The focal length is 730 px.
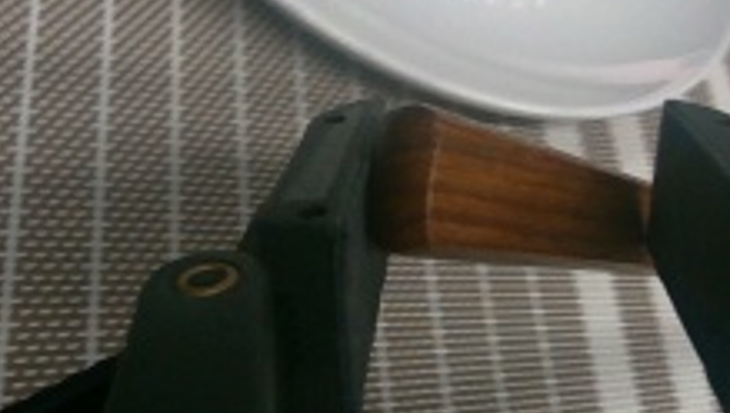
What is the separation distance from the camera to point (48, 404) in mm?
67

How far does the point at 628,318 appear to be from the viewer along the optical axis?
0.558ft

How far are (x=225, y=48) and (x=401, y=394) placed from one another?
8.0 centimetres

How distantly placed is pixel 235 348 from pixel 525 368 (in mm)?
105

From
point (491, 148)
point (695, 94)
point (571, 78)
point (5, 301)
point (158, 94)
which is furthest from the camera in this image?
point (695, 94)

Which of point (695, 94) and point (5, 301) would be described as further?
point (695, 94)

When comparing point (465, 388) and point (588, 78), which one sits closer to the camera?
point (465, 388)

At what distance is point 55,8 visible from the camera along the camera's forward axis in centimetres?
14.5

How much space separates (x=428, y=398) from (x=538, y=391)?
0.086 ft

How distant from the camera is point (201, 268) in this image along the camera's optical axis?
0.075m

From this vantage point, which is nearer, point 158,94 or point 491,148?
point 491,148

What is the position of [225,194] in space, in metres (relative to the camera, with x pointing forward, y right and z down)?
(0.145, -0.026, -0.003)

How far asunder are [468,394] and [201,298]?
0.299 feet

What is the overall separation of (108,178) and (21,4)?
38 millimetres

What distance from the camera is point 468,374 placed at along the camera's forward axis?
0.150 metres

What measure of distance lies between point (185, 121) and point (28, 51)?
3.0 centimetres

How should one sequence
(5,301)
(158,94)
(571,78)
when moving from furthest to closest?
(571,78)
(158,94)
(5,301)

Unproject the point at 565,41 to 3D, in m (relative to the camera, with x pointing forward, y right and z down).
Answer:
(0.186, 0.054, -0.044)

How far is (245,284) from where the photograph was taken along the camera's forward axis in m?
0.072

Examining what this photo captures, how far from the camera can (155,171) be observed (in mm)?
141

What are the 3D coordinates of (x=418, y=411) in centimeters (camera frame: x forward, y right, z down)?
(14.4, 1.1, 3.9)

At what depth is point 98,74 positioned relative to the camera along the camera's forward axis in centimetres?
14.4

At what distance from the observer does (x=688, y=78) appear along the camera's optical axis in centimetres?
18.2
